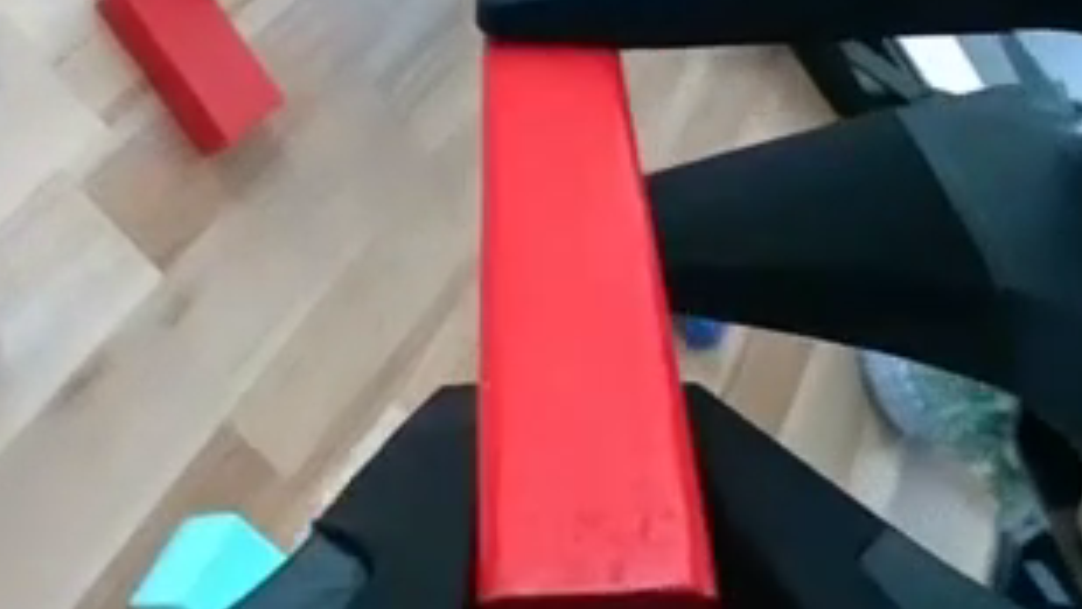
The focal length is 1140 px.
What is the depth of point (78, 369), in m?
0.329
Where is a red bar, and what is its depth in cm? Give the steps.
Pixel: (162, 12)
Opposite edges: (151, 80), (232, 24)
Apparent size = √((232 - 151)² + (80 - 24)²) = 98 px
Real size ≈ 3.2 cm
Depth = focal length × real size / apparent size = 1140 × 3.2 / 98 = 37.2 cm
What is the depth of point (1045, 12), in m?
0.126
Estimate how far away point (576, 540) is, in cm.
7.5
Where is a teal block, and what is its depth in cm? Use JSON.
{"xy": [218, 565], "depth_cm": 31.2}
